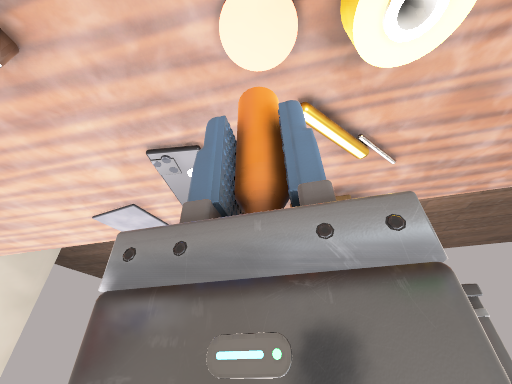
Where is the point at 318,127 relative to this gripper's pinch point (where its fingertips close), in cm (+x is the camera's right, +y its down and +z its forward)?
(7.0, -4.4, 13.8)

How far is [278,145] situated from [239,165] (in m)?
0.022

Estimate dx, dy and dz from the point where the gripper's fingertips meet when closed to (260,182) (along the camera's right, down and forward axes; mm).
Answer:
(0, 27, -33)

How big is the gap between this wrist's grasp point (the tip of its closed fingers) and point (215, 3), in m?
0.134

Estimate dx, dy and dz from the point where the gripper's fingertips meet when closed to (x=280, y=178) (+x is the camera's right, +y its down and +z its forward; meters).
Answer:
(0.008, 0.025, -0.030)

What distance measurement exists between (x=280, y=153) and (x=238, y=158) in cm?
2.0

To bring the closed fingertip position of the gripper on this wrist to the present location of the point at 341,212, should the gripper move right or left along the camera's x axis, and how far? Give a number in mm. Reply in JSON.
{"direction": "right", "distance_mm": 22}

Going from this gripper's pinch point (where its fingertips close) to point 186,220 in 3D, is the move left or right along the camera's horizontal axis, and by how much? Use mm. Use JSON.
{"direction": "left", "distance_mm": 27}

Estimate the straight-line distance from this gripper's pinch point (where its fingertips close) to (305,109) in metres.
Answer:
0.142

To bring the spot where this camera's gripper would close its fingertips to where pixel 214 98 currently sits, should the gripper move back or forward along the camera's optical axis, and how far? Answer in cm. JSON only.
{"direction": "forward", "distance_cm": 12.2}

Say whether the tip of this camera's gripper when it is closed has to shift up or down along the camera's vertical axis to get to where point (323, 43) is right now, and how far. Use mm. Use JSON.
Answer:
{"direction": "up", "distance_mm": 104}

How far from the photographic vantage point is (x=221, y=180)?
3.65 inches

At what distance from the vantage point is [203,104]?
0.836ft

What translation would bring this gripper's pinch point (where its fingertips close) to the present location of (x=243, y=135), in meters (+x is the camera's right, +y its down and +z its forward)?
(-0.008, 0.002, -0.012)

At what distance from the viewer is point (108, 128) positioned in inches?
10.96

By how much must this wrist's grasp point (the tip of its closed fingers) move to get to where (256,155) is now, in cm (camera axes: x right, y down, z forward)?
(-0.2, 1.4, -2.5)

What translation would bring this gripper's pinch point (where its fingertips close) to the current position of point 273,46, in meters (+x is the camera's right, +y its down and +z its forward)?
(0.013, -0.098, 0.075)

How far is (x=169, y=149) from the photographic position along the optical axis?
302 millimetres

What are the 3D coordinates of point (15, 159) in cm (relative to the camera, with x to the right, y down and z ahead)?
(-33.4, -4.5, 31.8)

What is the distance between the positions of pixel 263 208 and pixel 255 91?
3.01 inches
